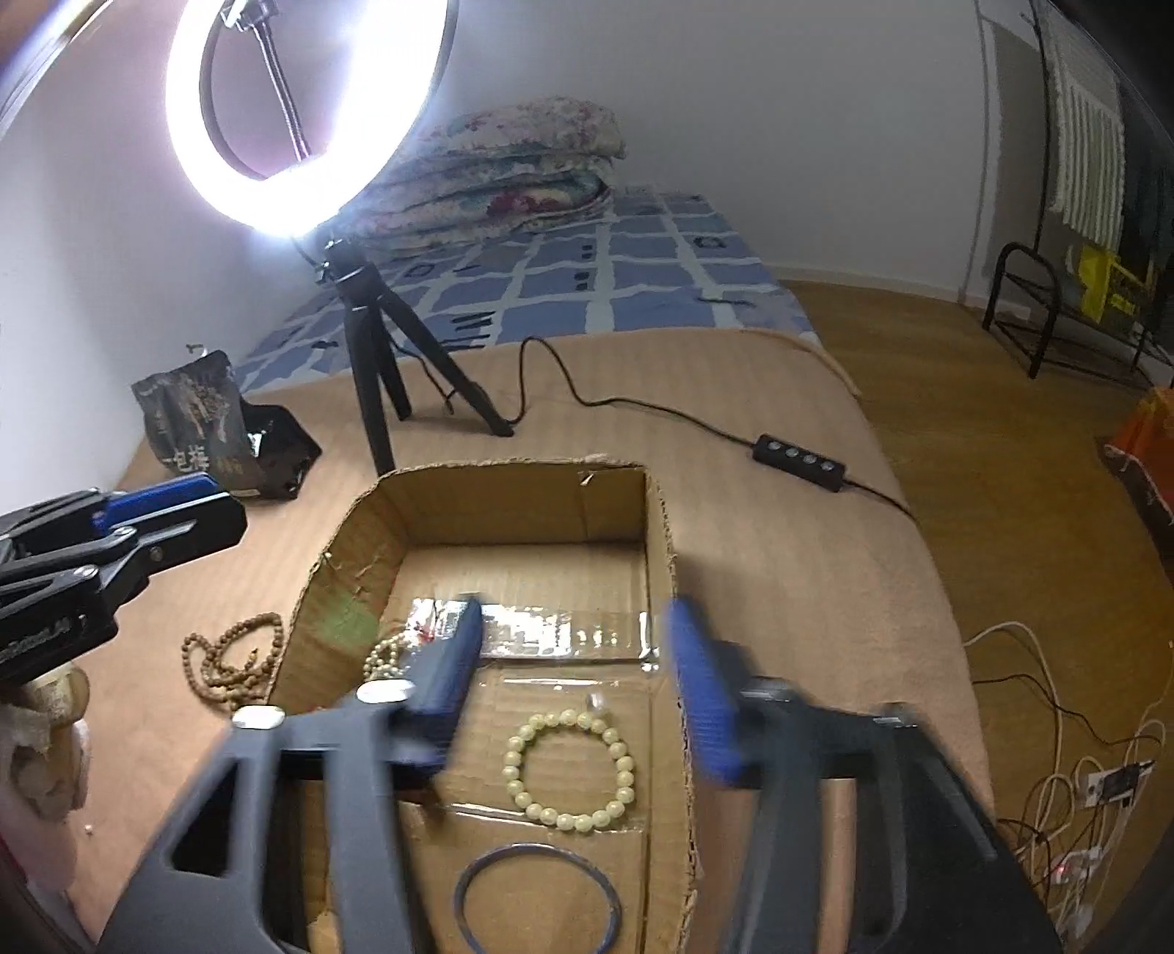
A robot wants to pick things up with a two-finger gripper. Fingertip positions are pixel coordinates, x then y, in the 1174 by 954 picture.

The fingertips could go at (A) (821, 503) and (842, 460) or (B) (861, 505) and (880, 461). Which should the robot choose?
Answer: A

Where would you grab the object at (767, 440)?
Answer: [[797, 494], [823, 451]]

